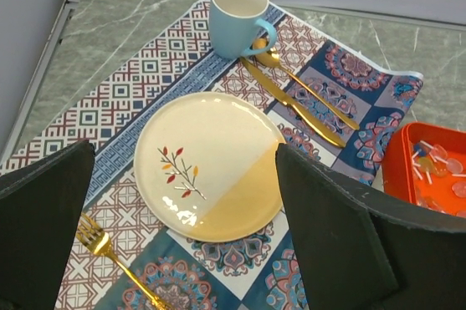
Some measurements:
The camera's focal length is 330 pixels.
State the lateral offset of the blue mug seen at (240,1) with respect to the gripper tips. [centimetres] Right 6.6 centimetres.
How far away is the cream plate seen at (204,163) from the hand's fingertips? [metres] 0.292 metres.
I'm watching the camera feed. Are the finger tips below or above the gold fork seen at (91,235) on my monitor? Above.
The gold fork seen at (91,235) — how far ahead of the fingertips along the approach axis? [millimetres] 50 millimetres.
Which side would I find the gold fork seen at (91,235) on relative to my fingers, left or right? Left.
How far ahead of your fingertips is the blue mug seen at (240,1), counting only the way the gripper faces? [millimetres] 360 millimetres.
